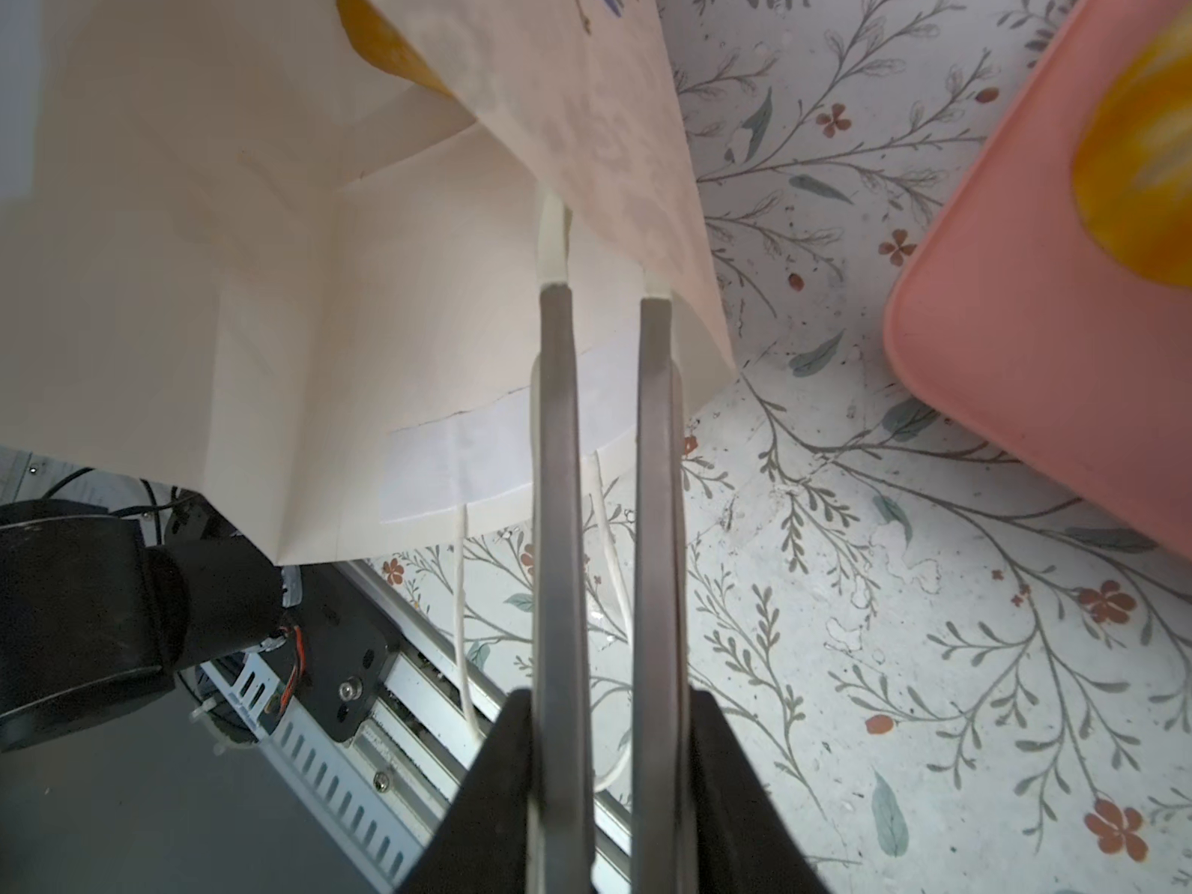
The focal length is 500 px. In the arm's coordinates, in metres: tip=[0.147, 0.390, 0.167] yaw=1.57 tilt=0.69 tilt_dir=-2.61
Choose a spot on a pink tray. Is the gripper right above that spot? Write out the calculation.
Pink tray: at (1160, 396)
Spot straight below the gripper: (609, 719)
Offset right in the picture ≈ 0.153 m
Offset up in the picture ≈ 0.071 m
Picture right, in the arm's axes = (cos(yaw), sin(yaw)) = (cos(1.57), sin(1.57)) = (0.001, 1.000)
Picture up, in the arm's axes = (-sin(yaw), cos(yaw)) = (-1.000, 0.001)
Move = offset right × picture right + offset up × picture up = 0.153 × (0.001, 1.000) + 0.071 × (-1.000, 0.001) = (-0.071, 0.153) m
New position = tip + move = (0.147, 0.390) + (-0.071, 0.153) = (0.076, 0.543) m
Distance to move = √((-0.071)² + 0.153²) = 0.169 m
Lined up (within 0.02 m)? 0.169 ≥ 0.02, so no
